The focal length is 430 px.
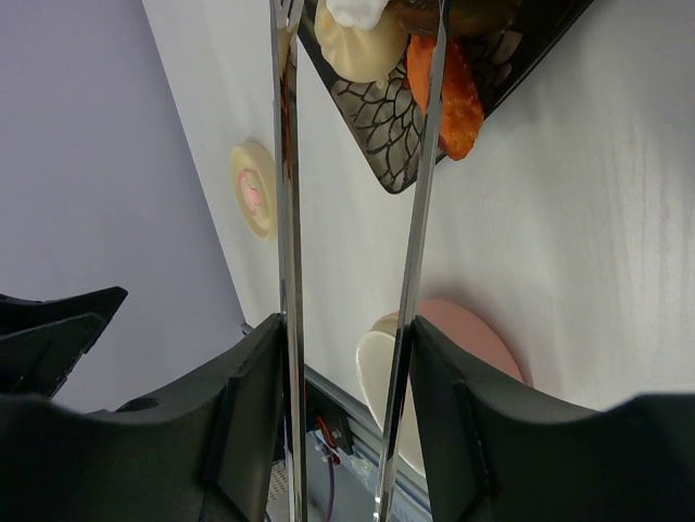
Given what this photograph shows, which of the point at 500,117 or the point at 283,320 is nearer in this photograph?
the point at 283,320

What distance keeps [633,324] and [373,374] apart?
0.573ft

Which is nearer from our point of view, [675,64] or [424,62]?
[675,64]

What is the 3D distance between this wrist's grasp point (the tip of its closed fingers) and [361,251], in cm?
22.0

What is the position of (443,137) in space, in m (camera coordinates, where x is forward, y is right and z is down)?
(0.192, 0.042, -0.058)

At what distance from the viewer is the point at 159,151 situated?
0.763 meters

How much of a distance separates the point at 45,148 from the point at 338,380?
0.597 meters

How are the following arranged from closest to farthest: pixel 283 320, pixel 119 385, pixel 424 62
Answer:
pixel 283 320, pixel 424 62, pixel 119 385

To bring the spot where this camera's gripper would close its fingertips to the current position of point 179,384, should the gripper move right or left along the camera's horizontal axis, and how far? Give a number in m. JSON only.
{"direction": "left", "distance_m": 0.033}

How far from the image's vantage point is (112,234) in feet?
2.425

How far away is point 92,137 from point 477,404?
81.5cm

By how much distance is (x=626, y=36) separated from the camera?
0.154 meters

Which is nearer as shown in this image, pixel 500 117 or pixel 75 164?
pixel 500 117

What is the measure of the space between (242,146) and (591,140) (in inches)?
15.06

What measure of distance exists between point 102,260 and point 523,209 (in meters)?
0.739

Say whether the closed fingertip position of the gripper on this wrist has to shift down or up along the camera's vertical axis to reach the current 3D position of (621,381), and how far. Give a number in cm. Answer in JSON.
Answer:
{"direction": "down", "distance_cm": 3.6}

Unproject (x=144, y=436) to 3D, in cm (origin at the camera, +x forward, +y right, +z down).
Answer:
(4.7, -2.3, 1.9)

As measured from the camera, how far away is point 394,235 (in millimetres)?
318

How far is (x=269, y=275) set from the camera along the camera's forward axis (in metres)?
0.600

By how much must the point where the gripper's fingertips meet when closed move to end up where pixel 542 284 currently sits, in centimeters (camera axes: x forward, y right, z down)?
(7.3, 10.2, -1.0)

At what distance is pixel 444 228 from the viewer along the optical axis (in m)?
0.270

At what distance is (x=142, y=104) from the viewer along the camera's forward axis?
0.738 metres

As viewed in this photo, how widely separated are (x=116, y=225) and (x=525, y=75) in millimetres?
750

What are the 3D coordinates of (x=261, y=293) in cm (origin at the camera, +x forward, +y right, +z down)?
(66.9, -14.2, 4.3)

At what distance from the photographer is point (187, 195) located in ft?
2.620

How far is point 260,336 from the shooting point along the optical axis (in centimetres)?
11.8

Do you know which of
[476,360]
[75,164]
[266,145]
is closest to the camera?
[476,360]
